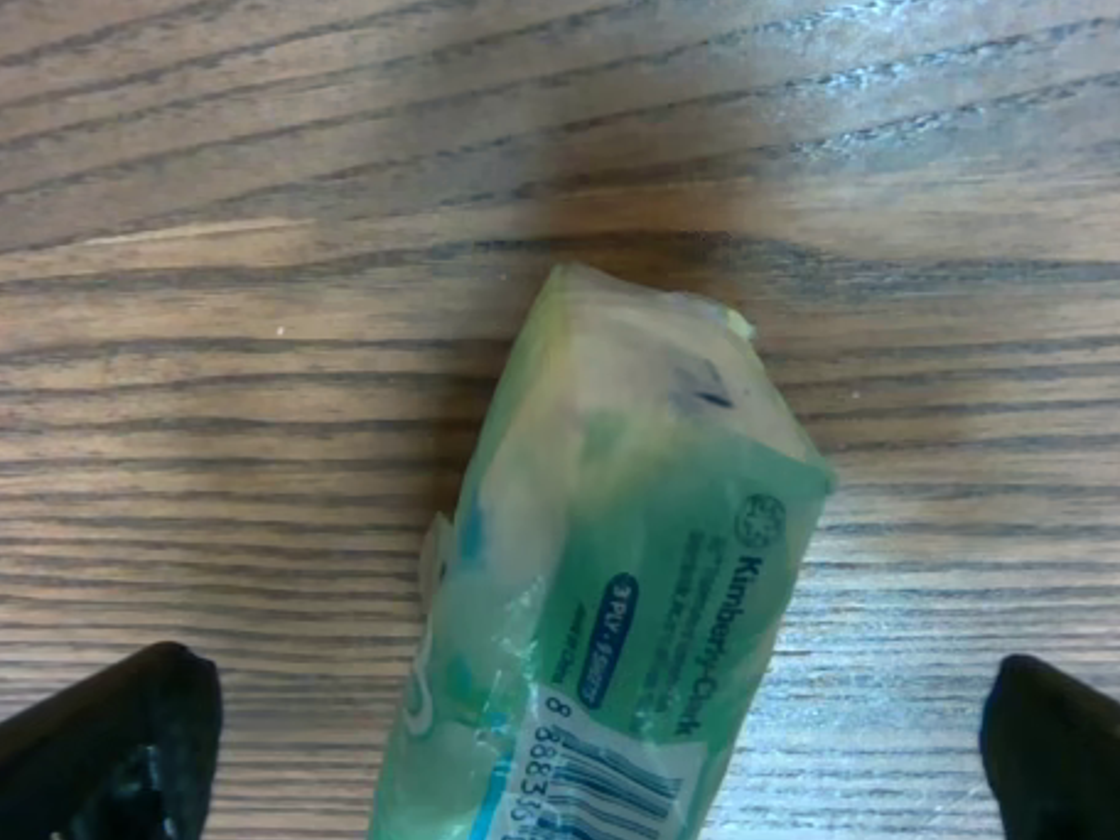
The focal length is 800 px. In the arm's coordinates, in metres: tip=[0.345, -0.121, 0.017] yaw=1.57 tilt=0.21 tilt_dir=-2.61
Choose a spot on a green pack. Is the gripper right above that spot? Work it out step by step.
Green pack: at (615, 556)
Where the gripper would land: (583, 691)
Error right in the image: about 0.006 m
Error up in the image: about 0.032 m
Image right, in the arm's axes = (cos(yaw), sin(yaw)) = (cos(1.57), sin(1.57)) = (0.001, 1.000)
Image up, in the arm's axes = (-sin(yaw), cos(yaw)) = (-1.000, 0.001)
Move = error right * image right + error up * image up = 0.006 * (0.001, 1.000) + 0.032 * (-1.000, 0.001) = (-0.032, 0.006) m
Goal = tip + move = (0.345, -0.121) + (-0.032, 0.006) = (0.313, -0.115) m
Length of the move = sqrt((-0.032)^2 + 0.006^2) = 0.033 m
Lined up (within 0.02 m)? 0.033 >= 0.02, so no
